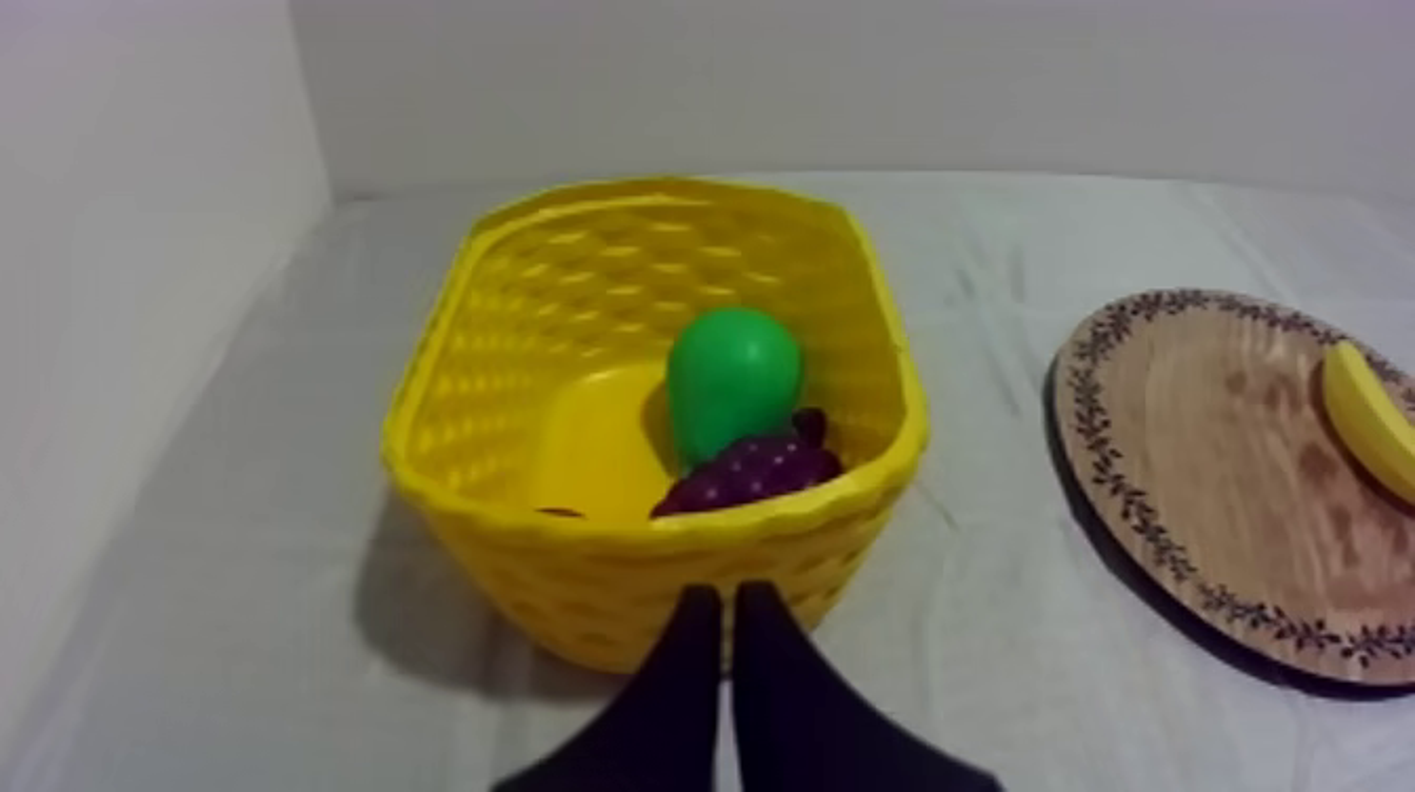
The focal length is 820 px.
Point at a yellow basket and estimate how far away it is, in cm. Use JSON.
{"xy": [630, 550], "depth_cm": 22.9}
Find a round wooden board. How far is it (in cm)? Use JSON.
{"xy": [1222, 464], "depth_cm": 36.1}
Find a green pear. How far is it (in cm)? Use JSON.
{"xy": [729, 375], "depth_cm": 36.1}
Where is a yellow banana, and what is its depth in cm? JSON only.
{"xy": [1371, 418], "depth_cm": 33.6}
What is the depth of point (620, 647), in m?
0.276
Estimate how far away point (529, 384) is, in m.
0.402
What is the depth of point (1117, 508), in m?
0.344
